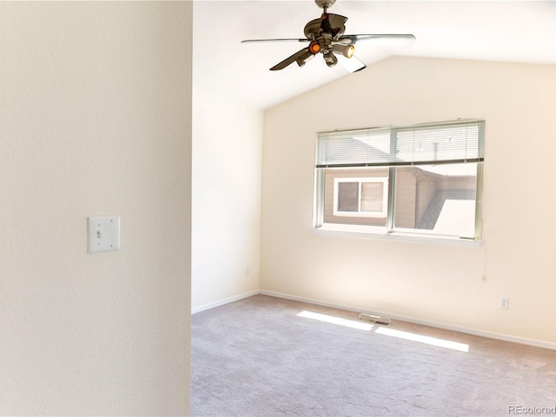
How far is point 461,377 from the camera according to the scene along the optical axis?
2.74 m

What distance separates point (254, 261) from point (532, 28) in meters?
3.73

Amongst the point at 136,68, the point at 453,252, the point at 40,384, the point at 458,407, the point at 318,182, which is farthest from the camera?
the point at 318,182

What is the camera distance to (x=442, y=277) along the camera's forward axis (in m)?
3.82

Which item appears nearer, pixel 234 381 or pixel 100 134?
pixel 100 134

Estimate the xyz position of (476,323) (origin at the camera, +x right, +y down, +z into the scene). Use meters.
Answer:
(1.92, 1.11, 3.66)

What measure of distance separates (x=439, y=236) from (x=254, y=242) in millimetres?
2277

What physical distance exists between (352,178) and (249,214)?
1.40 meters

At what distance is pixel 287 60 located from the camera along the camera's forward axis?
2.64 metres

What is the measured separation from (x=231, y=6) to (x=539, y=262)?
3.35 meters

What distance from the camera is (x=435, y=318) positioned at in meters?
3.85

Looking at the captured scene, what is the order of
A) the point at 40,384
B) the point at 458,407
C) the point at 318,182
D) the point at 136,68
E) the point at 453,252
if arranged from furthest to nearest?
the point at 318,182, the point at 453,252, the point at 458,407, the point at 136,68, the point at 40,384

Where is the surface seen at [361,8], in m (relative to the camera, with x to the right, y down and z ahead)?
(0.62, -1.48, 2.78)

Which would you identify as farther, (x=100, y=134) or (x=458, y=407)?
(x=458, y=407)

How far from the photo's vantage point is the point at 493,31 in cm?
280

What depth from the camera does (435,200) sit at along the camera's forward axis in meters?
3.95

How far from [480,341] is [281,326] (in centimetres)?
185

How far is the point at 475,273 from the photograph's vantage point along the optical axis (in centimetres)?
366

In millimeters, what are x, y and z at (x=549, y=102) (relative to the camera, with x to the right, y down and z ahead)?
(2374, -928, 3304)

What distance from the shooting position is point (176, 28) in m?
1.17

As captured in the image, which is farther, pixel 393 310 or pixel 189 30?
pixel 393 310

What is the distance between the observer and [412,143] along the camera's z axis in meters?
4.02

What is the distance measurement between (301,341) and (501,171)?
7.99 ft
